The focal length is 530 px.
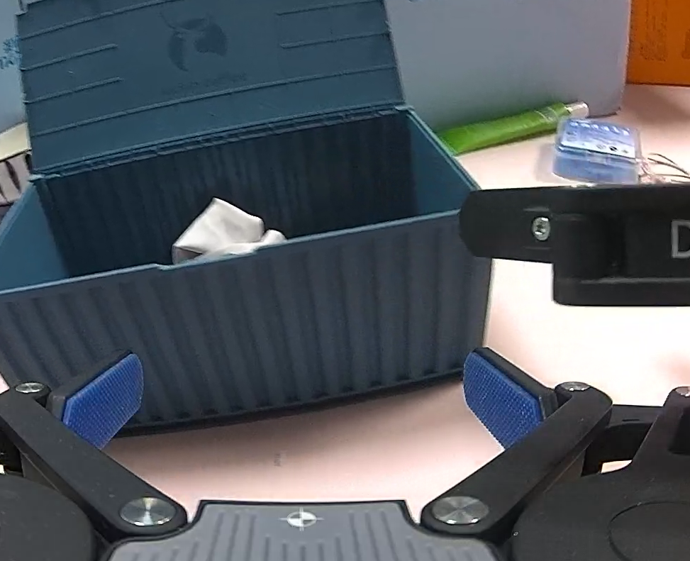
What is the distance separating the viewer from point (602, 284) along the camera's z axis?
0.078 meters

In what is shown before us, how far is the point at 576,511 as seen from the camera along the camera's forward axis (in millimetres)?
61

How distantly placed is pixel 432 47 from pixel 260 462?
0.344 metres

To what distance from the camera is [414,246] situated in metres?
0.190

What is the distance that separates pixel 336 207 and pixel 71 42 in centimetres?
17.5

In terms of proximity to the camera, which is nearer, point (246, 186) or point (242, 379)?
point (242, 379)

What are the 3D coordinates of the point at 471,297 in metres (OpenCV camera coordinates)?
(0.051, 0.007, 0.211)

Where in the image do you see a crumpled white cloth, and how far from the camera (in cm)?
[225, 236], 25.8 cm

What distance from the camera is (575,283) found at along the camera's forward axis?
0.081 meters

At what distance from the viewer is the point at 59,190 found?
254 mm

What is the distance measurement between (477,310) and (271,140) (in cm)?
13.4

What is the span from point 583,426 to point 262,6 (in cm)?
24.9

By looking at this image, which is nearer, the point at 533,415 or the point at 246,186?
the point at 533,415

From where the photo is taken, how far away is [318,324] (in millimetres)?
204

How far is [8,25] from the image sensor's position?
13.23 inches

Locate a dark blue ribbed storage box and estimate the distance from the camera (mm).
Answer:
(225, 324), 196 mm

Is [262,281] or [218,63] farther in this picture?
[218,63]

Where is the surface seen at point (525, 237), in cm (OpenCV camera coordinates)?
(4.3, -1.0, 12.0)

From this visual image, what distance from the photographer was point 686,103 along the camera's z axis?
1.613 ft
